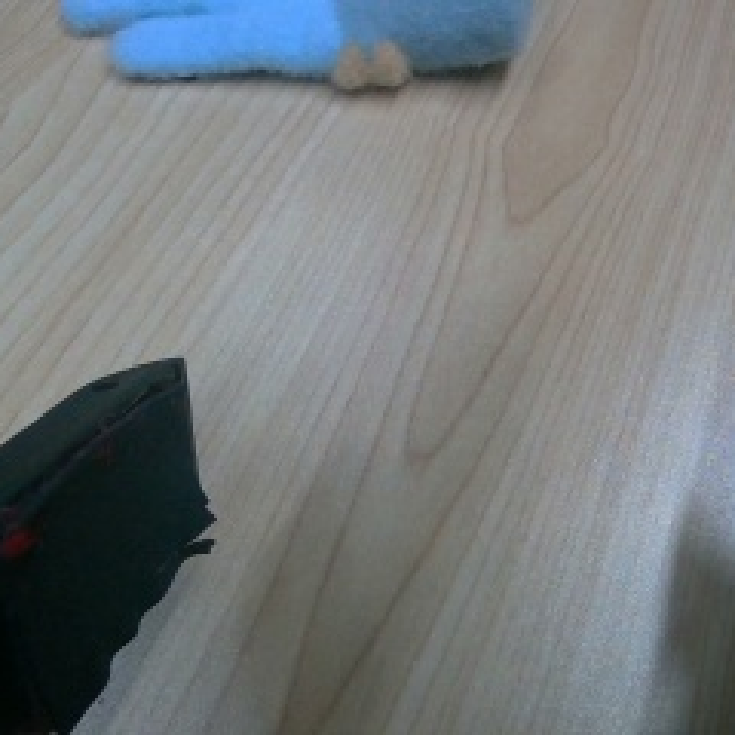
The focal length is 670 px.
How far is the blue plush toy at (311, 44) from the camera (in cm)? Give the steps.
Real size ≈ 10.2 cm
Endpoints: (114, 44), (519, 44)
Apparent size = 519 − 114 = 405 px
Distance = focal length × real size ÷ apparent size = 670 × 10.2 ÷ 405 = 16.9 cm
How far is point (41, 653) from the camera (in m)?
0.061
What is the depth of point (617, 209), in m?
0.146
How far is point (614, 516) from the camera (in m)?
0.112
